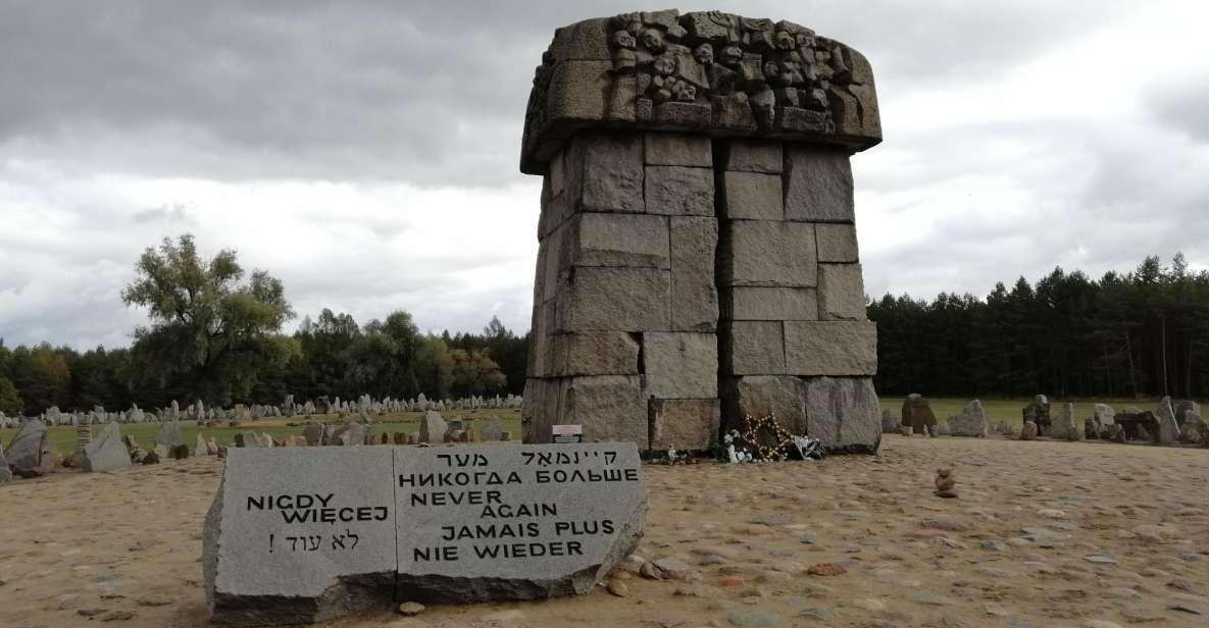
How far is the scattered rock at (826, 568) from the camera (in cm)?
457.4
